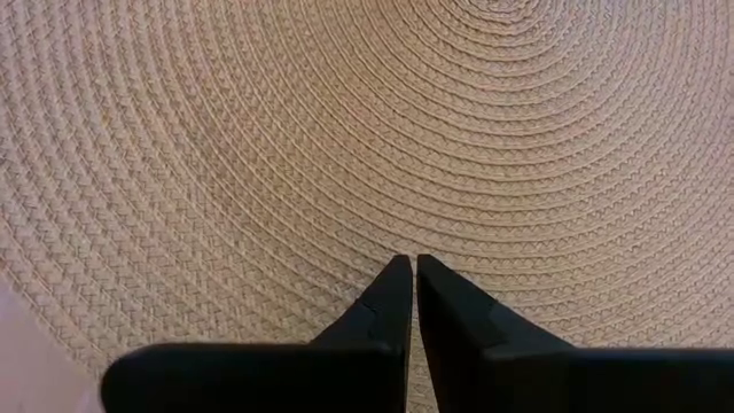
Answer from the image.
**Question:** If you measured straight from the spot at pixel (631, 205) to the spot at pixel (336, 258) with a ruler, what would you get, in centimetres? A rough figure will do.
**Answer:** 12 centimetres.

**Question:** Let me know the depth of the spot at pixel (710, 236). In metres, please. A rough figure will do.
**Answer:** 0.15 metres.

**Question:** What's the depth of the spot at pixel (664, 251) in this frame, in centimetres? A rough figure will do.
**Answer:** 15 centimetres.

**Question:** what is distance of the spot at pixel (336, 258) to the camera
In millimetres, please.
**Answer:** 119 millimetres.

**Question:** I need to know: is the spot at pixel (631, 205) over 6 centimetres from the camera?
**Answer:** Yep.

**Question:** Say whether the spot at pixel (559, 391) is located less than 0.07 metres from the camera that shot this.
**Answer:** Yep.

